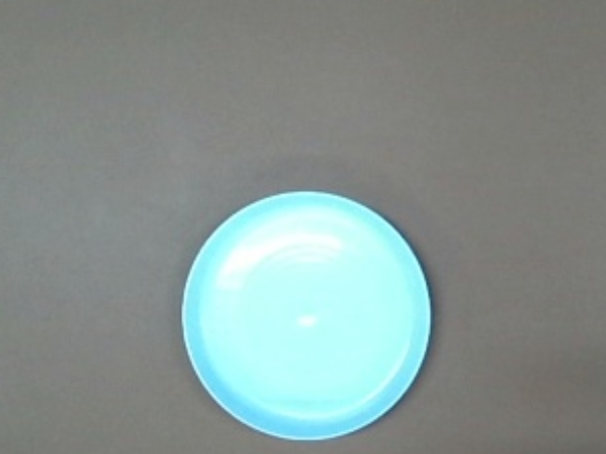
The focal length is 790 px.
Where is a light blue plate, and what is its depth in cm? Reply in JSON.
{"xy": [306, 297], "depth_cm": 59.5}
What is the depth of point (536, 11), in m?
0.585
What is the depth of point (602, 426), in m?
0.603
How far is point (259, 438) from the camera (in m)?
0.609
